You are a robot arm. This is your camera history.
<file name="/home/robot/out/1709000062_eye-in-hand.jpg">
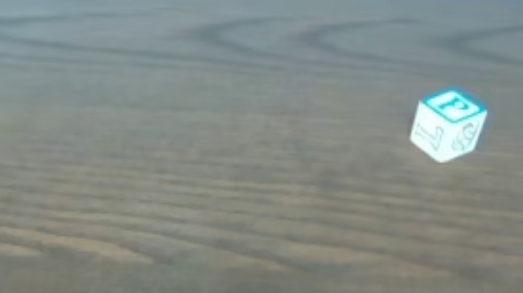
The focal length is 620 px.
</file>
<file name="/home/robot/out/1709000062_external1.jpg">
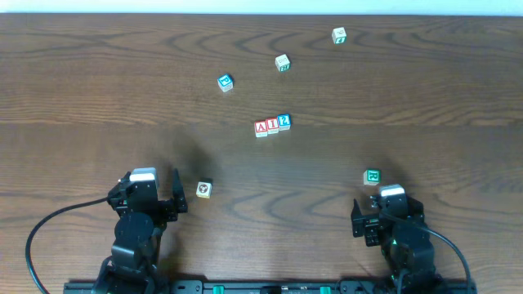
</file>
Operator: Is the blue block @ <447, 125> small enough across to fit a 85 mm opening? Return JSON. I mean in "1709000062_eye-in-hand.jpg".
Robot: {"estimate": true}
